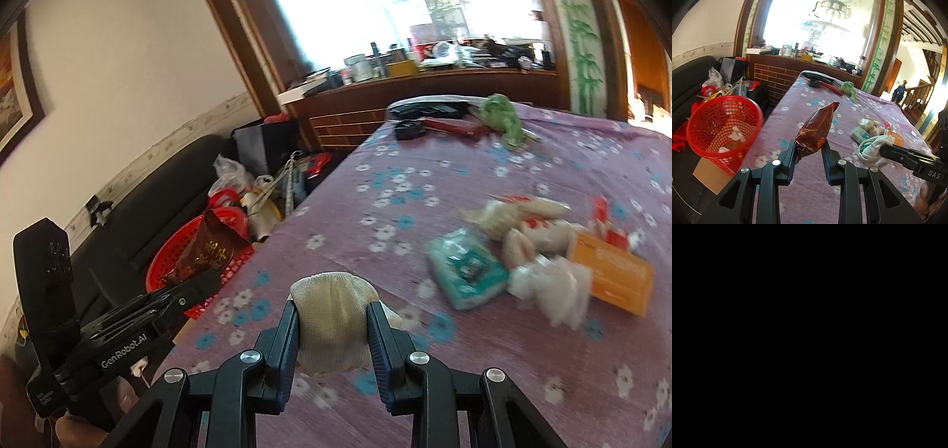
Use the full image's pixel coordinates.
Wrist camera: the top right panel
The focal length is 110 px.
Ranking point (x=831, y=147) and point (x=861, y=106) by depth, the farther comes out as point (x=861, y=106).
Looking through the camera, the knotted bag at (x=849, y=88) is about 568 mm away.
From where the picture was taken, point (x=826, y=157) is about 90 mm away.
The depth of point (x=886, y=188) is 44 mm.
